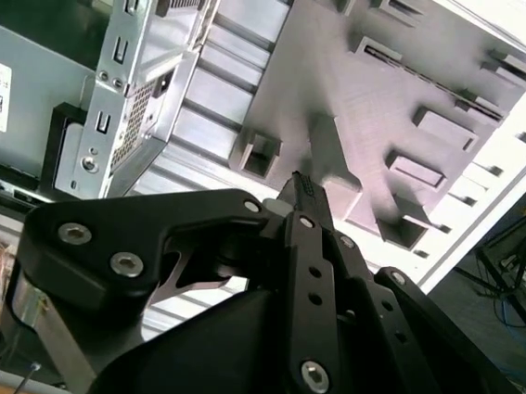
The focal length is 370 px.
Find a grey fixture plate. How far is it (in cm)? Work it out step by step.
Pixel: (315, 76)
Endpoints: (270, 58), (478, 150)
Size in pixels = √((478 - 270)² + (150 - 58)²) = 227 px
Real size ≈ 21.6 cm
Distance = focal length × real size / size in pixels = 370 × 21.6 / 227 = 35.2 cm
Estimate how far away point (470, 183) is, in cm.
37.9
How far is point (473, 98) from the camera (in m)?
0.31
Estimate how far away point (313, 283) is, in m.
0.09
